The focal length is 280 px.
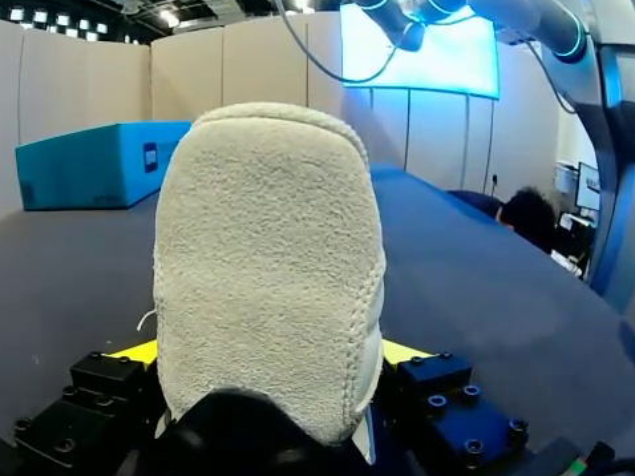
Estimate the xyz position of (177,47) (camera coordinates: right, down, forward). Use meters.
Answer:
(-1.284, -1.879, 2.019)

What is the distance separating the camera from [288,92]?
208.7 cm

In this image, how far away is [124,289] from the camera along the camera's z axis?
186 mm

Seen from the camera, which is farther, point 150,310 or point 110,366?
point 150,310

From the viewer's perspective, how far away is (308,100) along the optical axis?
2084 mm

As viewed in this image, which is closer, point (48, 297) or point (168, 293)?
point (168, 293)

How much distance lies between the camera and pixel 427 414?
0.057 m

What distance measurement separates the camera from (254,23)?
1885 millimetres

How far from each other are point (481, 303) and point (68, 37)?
2.844 metres

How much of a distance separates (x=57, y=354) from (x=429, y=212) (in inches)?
20.06

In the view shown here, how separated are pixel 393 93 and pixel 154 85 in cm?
226.3

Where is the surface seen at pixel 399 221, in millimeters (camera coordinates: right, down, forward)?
(118, -23, 392)

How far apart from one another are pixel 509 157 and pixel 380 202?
7.532 feet

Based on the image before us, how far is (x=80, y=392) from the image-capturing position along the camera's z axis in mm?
50

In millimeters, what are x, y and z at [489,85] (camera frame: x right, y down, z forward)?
(1019, -832, 1204)

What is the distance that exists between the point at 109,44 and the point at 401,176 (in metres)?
2.751

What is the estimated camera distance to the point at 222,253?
0.058 m

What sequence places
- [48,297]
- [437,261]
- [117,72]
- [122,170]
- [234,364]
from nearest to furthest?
[234,364] → [48,297] → [437,261] → [122,170] → [117,72]

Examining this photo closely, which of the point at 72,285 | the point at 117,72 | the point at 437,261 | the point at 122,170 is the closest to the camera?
the point at 72,285

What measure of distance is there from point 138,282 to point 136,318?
0.171ft

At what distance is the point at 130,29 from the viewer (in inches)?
128.49

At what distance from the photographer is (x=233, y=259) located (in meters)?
0.058

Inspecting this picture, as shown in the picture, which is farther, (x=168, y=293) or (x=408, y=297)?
(x=408, y=297)
